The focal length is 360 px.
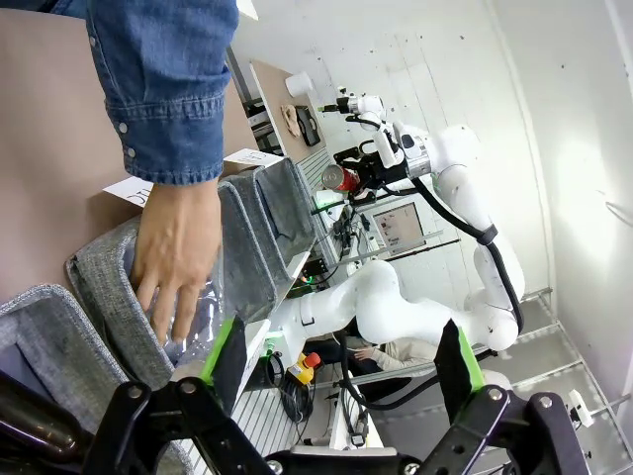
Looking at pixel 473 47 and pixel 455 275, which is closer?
pixel 473 47

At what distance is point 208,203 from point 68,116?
10.20 inches

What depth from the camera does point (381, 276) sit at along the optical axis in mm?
838

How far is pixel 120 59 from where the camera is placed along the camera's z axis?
201 mm

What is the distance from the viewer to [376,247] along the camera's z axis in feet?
9.220

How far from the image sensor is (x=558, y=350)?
296.0 cm

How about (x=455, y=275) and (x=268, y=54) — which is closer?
(x=268, y=54)

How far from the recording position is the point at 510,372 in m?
3.006

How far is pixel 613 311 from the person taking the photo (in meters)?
2.152

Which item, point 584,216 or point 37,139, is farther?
point 584,216

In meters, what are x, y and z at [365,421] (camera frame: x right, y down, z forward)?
(0.179, 0.651, 1.193)

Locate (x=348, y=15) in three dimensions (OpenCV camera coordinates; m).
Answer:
(0.314, -2.220, 3.012)

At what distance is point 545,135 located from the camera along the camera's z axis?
8.924ft

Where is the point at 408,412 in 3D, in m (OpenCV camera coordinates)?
(0.875, 1.605, 3.065)

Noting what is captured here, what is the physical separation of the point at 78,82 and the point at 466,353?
537 millimetres

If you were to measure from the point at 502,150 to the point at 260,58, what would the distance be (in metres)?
2.623

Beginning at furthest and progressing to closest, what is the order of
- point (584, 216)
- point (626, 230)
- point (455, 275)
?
1. point (455, 275)
2. point (584, 216)
3. point (626, 230)

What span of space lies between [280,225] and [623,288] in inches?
105.48

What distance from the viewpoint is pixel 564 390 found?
2.551 m

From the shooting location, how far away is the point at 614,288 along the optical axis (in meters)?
2.118

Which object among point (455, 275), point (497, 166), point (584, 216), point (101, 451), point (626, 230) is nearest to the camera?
point (101, 451)

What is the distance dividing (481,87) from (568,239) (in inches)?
66.41

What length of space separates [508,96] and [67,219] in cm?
365.9
